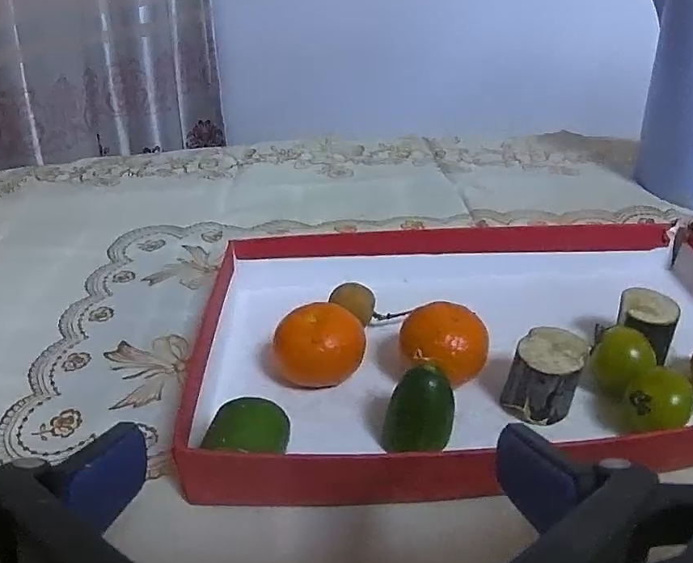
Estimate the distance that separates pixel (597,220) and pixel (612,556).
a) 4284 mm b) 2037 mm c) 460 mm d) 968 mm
c)
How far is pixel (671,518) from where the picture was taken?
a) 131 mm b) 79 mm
b)
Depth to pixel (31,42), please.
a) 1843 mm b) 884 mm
b)
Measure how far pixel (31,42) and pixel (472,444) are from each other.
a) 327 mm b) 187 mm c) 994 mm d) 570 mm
c)
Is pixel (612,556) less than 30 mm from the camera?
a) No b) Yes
a)
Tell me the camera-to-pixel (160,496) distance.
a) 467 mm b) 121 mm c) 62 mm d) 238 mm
d)
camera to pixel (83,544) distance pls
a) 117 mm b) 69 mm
b)
